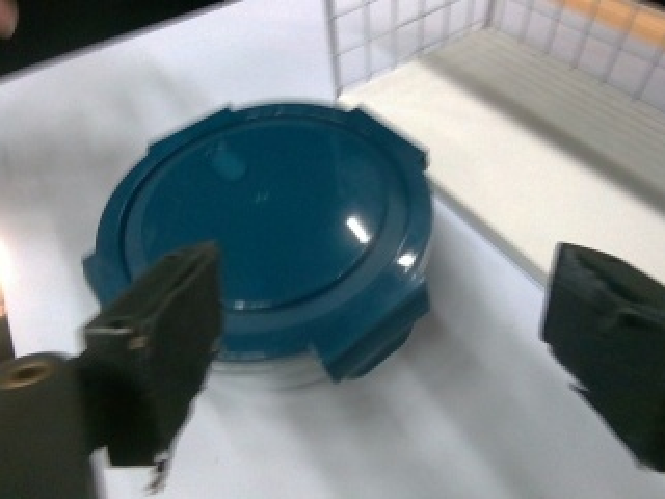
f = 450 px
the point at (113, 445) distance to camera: 7 cm
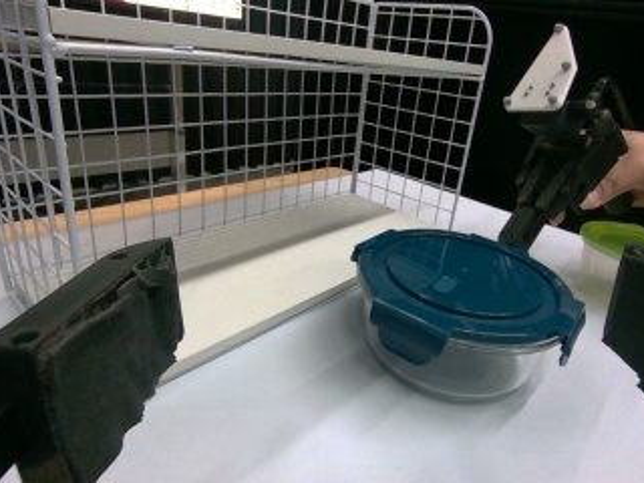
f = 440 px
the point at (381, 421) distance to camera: 26 cm
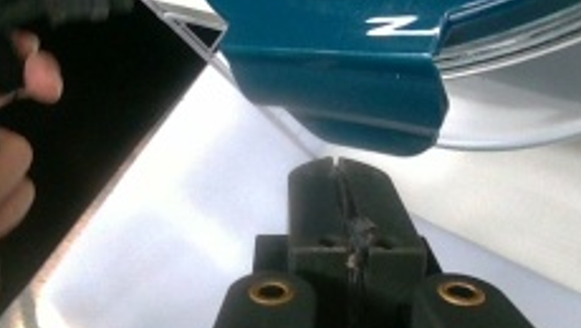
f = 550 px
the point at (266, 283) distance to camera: 8 cm
